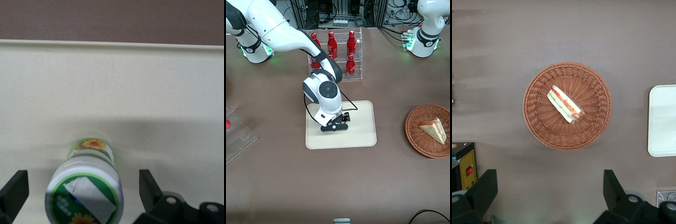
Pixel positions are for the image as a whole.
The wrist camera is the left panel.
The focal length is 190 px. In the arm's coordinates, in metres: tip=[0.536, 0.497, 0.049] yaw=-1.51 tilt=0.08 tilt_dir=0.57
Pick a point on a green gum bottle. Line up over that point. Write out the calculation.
Green gum bottle: pixel (84, 187)
Going straight down, the gripper lands at: (84, 171)
Error right in the picture ≈ 0.003 m
Error up in the picture ≈ 0.002 m
Picture right, in the arm's axes = (cos(yaw), sin(yaw)) = (cos(-1.51), sin(-1.51)) = (0.061, -0.998)
Picture up, in the arm's axes = (-sin(yaw), cos(yaw)) = (0.998, 0.061)
Move = error right × picture right + error up × picture up = 0.003 × (0.061, -0.998) + 0.002 × (0.998, 0.061) = (0.002, -0.003) m
Target = tip + move = (0.536, 0.497) + (0.002, -0.003) = (0.538, 0.494) m
Length of the move = √(0.002² + (-0.003)²) = 0.004 m
Lined up already (within 0.02 m)? 0.004 < 0.02, so yes
